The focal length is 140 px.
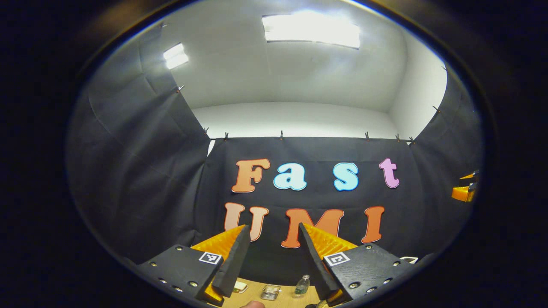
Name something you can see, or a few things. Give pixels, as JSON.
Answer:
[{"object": "small clear plastic bottle", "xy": [302, 285]}, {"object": "little metal tin", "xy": [270, 292]}]

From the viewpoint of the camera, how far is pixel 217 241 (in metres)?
0.085

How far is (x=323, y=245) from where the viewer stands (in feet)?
0.258
